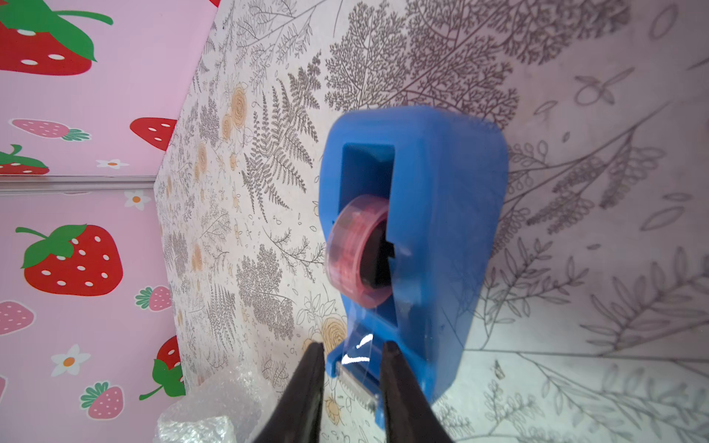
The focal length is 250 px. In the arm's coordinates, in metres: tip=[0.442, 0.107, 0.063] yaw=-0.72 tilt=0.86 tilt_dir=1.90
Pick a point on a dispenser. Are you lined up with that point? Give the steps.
Dispenser: at (441, 230)
Spot straight below the gripper: (380, 340)
Offset right in the picture: about 0.032 m
Offset up in the picture: about 0.048 m
Picture right, in the arm's axes = (cos(yaw), sin(yaw)) = (cos(-0.72), sin(-0.72)) = (0.752, -0.659)
Picture up, in the arm's axes = (-sin(yaw), cos(yaw)) = (0.659, 0.752)
Move = offset right * picture right + offset up * picture up = 0.032 * (0.752, -0.659) + 0.048 * (0.659, 0.752) = (0.056, 0.015) m
Target = tip + move = (0.442, 0.107) + (0.056, 0.015) = (0.498, 0.122) m
Length of the move = sqrt(0.056^2 + 0.015^2) = 0.058 m
Lined up (within 0.02 m)? 0.058 >= 0.02, so no
